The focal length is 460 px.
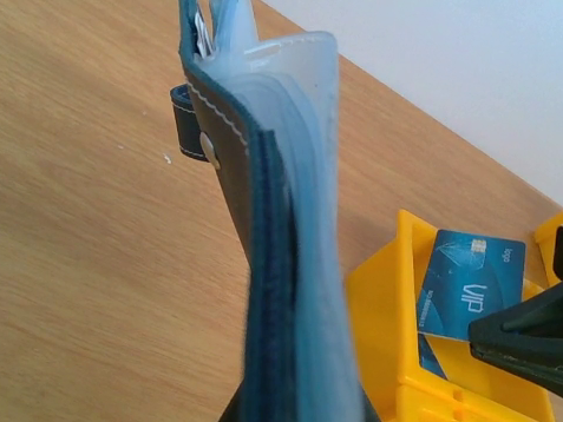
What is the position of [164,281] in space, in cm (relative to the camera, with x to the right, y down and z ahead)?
(-6.8, 4.1, 27.2)

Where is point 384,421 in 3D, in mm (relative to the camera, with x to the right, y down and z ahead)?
(49, 100, 216)

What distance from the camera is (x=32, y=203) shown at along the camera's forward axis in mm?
259

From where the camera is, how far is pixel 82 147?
29.7 centimetres

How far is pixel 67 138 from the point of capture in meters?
0.29

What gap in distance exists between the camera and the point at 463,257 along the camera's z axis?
10.41 inches

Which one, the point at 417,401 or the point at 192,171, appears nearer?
the point at 417,401

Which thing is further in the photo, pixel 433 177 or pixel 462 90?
pixel 462 90

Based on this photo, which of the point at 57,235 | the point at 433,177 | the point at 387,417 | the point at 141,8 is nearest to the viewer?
the point at 387,417

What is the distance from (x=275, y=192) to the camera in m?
0.08

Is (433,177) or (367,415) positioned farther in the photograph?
(433,177)

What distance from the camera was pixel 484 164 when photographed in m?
0.60

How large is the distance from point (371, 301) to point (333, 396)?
225mm

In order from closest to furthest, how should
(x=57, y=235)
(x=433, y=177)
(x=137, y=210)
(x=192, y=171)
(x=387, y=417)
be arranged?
(x=387, y=417), (x=57, y=235), (x=137, y=210), (x=192, y=171), (x=433, y=177)

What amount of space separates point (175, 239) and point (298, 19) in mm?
368

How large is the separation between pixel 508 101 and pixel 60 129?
0.51 metres

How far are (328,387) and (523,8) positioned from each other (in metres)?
0.55

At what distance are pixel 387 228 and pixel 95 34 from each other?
28.9 centimetres

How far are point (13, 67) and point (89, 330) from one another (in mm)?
187

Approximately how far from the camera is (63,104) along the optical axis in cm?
30.9

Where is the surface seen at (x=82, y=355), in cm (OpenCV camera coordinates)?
(-9.7, 7.0, 22.7)

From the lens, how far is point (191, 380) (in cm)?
24.6

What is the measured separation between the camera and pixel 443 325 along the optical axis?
247 mm
